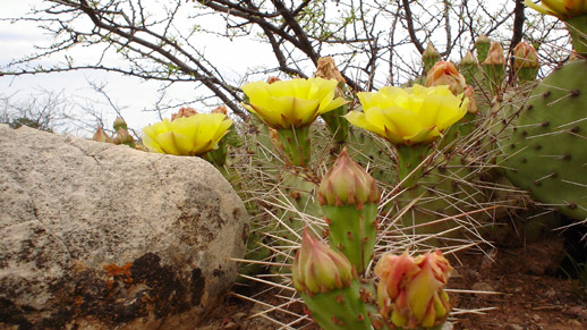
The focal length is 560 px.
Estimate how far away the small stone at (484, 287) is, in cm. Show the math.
Opposite edges: (471, 287), (494, 289)
Physical size ~ 2.1 cm
Size in pixels = sqrt((494 - 471)**2 + (289 - 287)**2) = 23 px
Distance = focal length * physical size / size in pixels = 560 * 2.1 / 23 = 51.1 cm
